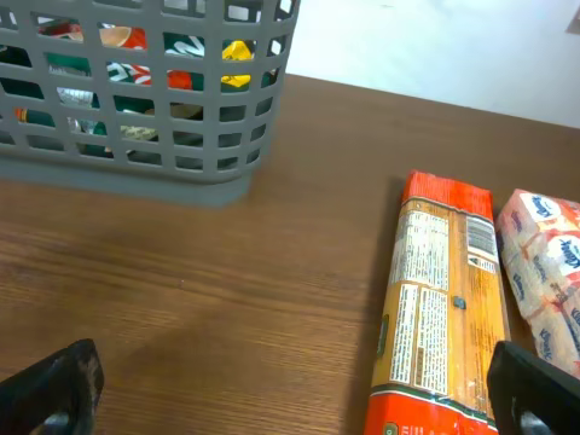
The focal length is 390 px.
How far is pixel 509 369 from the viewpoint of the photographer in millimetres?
85

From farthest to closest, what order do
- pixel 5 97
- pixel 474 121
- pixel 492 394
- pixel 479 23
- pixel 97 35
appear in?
1. pixel 474 121
2. pixel 479 23
3. pixel 5 97
4. pixel 97 35
5. pixel 492 394

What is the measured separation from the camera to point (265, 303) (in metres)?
0.279

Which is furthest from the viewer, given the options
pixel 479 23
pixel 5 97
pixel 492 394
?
pixel 479 23

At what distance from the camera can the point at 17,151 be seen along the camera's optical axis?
29.9cm

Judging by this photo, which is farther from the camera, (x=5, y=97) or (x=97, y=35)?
(x=5, y=97)

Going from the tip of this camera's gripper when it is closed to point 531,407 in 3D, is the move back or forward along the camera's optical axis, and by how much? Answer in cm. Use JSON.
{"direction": "back", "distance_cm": 1.7}

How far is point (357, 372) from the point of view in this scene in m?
0.250

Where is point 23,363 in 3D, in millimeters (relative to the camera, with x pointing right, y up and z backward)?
(-153, -84, -226)

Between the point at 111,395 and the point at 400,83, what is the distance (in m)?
0.539

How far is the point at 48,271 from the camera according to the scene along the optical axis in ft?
0.899

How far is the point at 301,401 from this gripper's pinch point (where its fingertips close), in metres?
0.156

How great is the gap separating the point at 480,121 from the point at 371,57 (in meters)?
0.183

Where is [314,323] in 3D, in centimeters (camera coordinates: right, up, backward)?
(1.7, -7.4, -27.3)

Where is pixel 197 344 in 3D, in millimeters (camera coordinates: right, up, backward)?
(-58, -81, -249)

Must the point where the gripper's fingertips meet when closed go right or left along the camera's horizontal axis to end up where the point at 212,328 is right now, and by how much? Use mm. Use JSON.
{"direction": "left", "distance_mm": 52}

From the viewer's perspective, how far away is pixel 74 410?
0.277 ft

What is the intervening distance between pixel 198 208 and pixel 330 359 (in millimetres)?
170

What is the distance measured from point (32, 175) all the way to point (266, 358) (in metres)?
0.250

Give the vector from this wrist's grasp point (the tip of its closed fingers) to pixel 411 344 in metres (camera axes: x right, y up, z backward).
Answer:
(0.072, -0.042, -0.140)

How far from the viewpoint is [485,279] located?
11.31 inches

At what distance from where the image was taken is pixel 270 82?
28.1 cm

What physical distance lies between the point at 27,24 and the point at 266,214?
0.687 ft

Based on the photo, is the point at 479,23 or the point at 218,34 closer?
the point at 218,34

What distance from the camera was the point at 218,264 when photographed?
11.78 inches

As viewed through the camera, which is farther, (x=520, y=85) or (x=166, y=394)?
(x=520, y=85)

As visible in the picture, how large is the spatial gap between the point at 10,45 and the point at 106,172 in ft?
0.364
